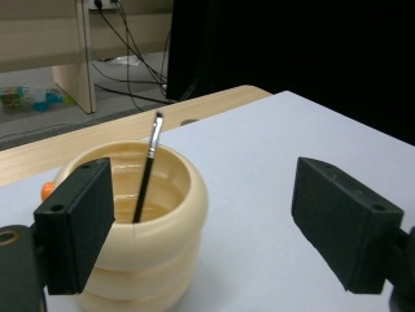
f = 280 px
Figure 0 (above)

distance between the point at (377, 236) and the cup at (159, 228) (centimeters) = 10.6
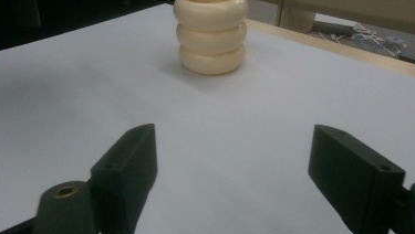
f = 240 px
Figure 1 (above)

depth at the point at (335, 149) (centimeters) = 8.3
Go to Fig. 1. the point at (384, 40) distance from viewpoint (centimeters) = 205.2
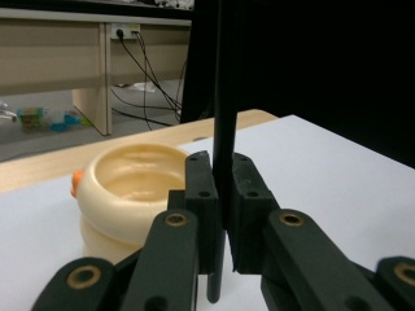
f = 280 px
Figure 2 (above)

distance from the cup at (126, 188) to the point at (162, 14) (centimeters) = 109.8
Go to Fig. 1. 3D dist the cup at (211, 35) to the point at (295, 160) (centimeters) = 19.0
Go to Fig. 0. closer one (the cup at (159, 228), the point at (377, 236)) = point at (377, 236)
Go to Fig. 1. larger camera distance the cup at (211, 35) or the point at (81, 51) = point at (81, 51)
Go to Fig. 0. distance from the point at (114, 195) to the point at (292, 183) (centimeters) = 22.4
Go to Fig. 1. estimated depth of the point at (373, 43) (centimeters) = 202.1
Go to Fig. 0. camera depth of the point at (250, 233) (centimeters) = 28.5
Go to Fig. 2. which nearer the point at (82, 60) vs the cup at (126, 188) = cup at (126, 188)
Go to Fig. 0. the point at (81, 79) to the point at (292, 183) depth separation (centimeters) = 130.2
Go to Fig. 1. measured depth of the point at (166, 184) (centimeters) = 21.8
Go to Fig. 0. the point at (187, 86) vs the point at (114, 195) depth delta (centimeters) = 131.3
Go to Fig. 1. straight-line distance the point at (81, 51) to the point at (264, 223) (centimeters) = 42.1
